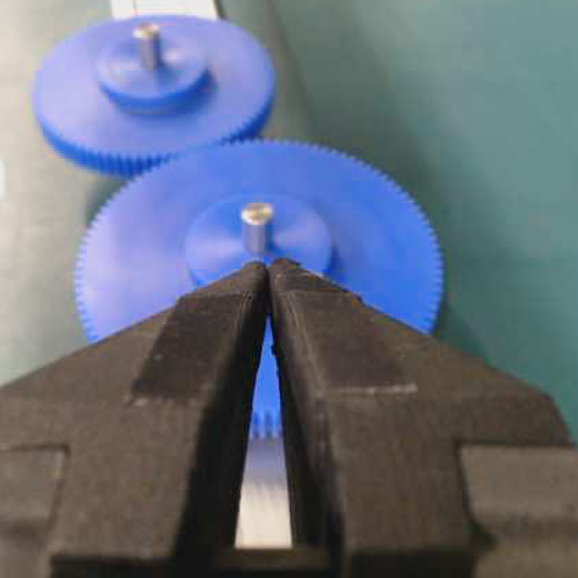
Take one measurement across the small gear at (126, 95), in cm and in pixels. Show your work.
Real size ≈ 12.0 cm
Edges: (38, 123), (266, 52)
Size in the image = √((266 - 38)² + (123 - 52)²) = 239 px
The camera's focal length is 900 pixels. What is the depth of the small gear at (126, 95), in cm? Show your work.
Distance from the camera = focal length · real size / size in the image = 900 · 12.0 / 239 = 45.2 cm
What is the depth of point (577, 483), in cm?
7.4
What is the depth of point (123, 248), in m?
0.371
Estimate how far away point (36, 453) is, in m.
0.076
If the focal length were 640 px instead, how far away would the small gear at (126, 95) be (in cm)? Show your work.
Distance from the camera = focal length · real size / size in the image = 640 · 12.0 / 239 = 32.1 cm
